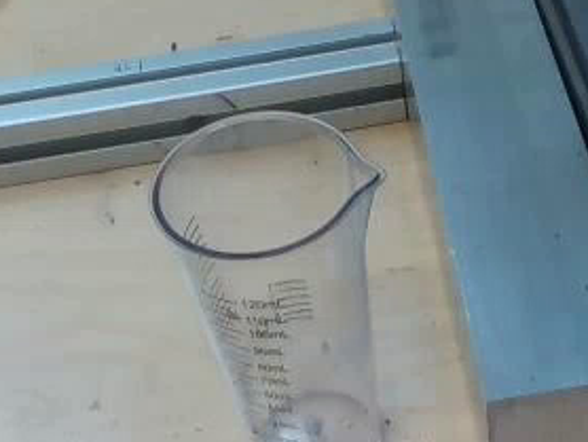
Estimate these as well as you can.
The image puts the spot at pixel (100, 269) at a depth of 470 mm.
As the crow flies, the spot at pixel (182, 328) to the spot at pixel (174, 330) is 3 mm.
Comparing the spot at pixel (318, 354) and the spot at pixel (53, 381), the smaller distance from the camera belongs to the spot at pixel (318, 354).
Looking through the camera, the spot at pixel (182, 328) is about 442 mm away.
The spot at pixel (460, 64) and the spot at pixel (53, 381) are 174 mm apart.
The image puts the spot at pixel (174, 330) at a depth of 443 mm.
From the lens, the spot at pixel (460, 64) is about 445 mm away.
